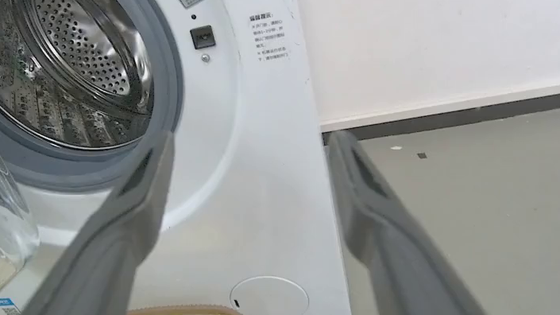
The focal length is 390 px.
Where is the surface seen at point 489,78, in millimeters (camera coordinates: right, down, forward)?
(475, -181, 915)

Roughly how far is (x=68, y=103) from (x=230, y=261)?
1.577 ft

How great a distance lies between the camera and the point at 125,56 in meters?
0.733

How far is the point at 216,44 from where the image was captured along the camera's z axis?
1.257ft

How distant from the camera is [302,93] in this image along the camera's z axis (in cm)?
39.2

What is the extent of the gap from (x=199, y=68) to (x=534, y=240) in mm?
629

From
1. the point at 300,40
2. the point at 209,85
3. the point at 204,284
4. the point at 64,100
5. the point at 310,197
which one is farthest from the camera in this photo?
the point at 64,100

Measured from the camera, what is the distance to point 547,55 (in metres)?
0.883

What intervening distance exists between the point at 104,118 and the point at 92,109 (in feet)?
0.102

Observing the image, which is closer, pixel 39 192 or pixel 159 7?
pixel 159 7

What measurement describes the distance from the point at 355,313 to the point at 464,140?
20.59 inches

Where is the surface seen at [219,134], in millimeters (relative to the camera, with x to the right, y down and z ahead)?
(-70, -27, 441)

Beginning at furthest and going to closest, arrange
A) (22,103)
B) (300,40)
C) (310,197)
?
1. (22,103)
2. (310,197)
3. (300,40)

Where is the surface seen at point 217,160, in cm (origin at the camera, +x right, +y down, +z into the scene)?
(-7.5, 0.4, 46.0)

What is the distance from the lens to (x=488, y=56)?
886 mm

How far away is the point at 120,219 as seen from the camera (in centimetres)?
8.2

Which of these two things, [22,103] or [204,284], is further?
[22,103]

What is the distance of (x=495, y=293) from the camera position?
62.9cm

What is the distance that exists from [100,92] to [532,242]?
0.852 metres

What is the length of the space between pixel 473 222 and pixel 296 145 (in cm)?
47.8

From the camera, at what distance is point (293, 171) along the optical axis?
0.446 m

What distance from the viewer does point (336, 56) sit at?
892 millimetres
